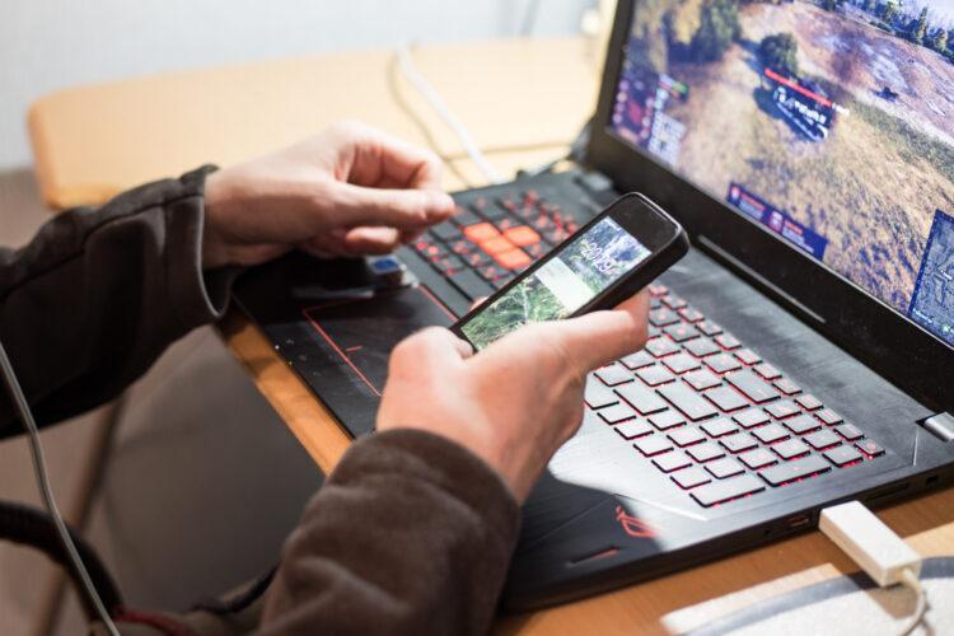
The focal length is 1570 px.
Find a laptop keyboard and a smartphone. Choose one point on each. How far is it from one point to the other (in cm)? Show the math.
Laptop keyboard: at (669, 377), depth: about 83.5 cm
Smartphone: at (583, 271), depth: about 79.0 cm
Difference across the image: about 7.4 cm
Depth difference = 83.5 - 79.0 = 4.5 cm
Distance = sqrt(difference across the image^2 + depth difference^2) = sqrt(7.4^2 + 4.5^2) = 8.7 cm
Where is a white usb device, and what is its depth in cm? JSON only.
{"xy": [869, 542], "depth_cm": 74.2}
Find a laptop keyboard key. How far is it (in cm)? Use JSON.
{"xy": [726, 490], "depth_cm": 76.1}
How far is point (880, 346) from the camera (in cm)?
84.6
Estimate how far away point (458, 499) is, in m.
0.670
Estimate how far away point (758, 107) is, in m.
0.907
